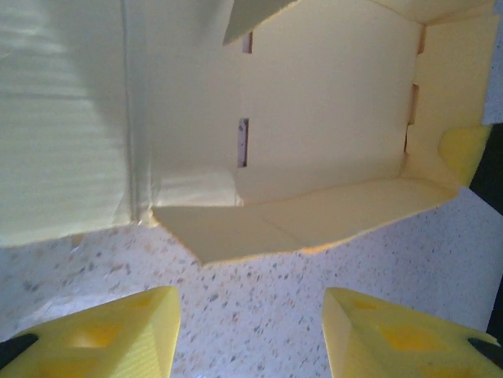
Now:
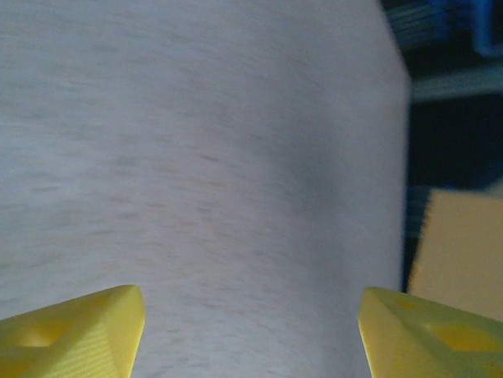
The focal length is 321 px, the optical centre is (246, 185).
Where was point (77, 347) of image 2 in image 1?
on the gripper
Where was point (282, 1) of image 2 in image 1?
out of view
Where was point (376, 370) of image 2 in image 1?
on the gripper
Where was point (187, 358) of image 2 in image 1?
[103, 161]
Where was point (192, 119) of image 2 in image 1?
out of view
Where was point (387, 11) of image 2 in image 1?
out of view
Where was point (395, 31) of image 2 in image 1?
out of view
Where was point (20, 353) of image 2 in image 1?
on the gripper
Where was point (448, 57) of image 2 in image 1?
out of view
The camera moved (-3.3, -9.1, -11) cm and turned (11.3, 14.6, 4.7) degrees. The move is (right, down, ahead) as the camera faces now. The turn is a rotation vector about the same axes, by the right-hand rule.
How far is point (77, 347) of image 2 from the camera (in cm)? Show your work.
Match in image 1: it moves with the camera, so can't triangulate
Depth: about 6.1 cm
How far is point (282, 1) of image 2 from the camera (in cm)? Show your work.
Match in image 1: out of view, so can't triangulate
Depth: about 28.9 cm
